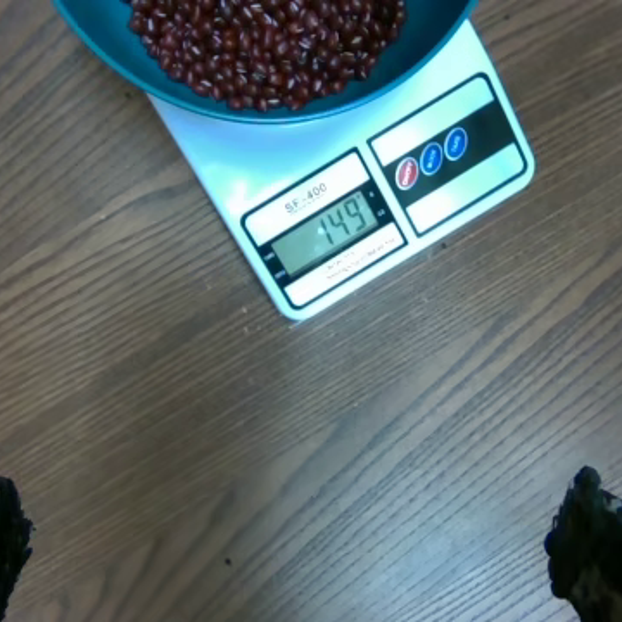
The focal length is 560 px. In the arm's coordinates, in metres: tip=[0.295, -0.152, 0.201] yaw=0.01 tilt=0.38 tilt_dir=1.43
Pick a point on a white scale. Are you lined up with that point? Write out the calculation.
White scale: at (339, 190)
Going straight down, the gripper lands at: (275, 343)
Error right in the image ≈ 0.031 m
Error up in the image ≈ 0.080 m
Image right, in the arm's axes = (cos(yaw), sin(yaw)) = (cos(0.01), sin(0.01)) = (1.000, 0.010)
Image up, in the arm's axes = (-sin(yaw), cos(yaw)) = (-0.010, 1.000)
Move = error right · image right + error up · image up = 0.031 · (1.000, 0.010) + 0.080 · (-0.010, 1.000) = (0.030, 0.080) m
New position = tip + move = (0.295, -0.152) + (0.030, 0.080) = (0.325, -0.072) m
Length of the move = √(0.030² + 0.080²) = 0.085 m
Lined up (within 0.02 m)? 0.085 ≥ 0.02, so no
